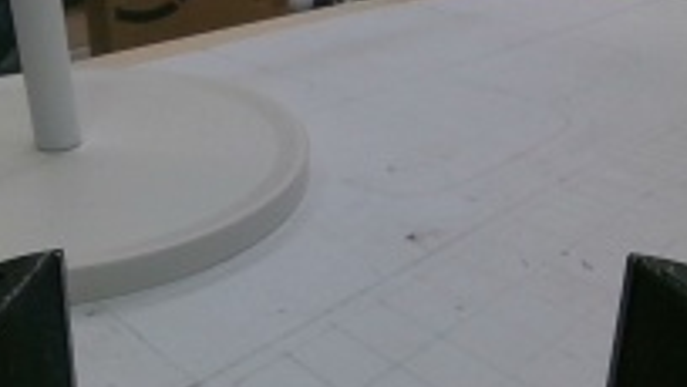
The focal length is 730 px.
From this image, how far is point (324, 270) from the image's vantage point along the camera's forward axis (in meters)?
0.240

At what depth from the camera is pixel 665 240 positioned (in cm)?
27.4

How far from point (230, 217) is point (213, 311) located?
0.131ft

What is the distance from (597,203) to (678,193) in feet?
0.125

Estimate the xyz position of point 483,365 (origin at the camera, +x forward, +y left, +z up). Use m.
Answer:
(0.202, -0.038, -0.047)

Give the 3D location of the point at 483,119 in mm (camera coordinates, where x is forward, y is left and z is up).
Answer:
(381, -69, 36)

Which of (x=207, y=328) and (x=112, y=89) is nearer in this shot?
(x=207, y=328)

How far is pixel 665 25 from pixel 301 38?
282 mm

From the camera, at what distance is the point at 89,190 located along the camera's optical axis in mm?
259

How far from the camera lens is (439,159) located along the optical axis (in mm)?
330

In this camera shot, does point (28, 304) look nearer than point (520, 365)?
Yes

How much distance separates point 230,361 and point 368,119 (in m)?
0.202

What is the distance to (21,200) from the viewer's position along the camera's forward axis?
0.815 feet

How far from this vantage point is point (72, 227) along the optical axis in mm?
232

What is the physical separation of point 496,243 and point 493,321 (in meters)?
0.049

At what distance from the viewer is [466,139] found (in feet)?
1.163

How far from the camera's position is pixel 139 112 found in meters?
0.333

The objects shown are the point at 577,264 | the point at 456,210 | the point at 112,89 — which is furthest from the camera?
the point at 112,89

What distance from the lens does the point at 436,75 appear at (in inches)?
17.64

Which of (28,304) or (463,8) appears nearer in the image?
(28,304)

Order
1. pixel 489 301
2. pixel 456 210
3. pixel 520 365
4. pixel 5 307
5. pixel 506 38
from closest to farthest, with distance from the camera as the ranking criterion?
pixel 5 307, pixel 520 365, pixel 489 301, pixel 456 210, pixel 506 38

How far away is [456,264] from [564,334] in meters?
0.046

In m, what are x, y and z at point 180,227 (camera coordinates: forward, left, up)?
(0.237, 0.054, -0.011)
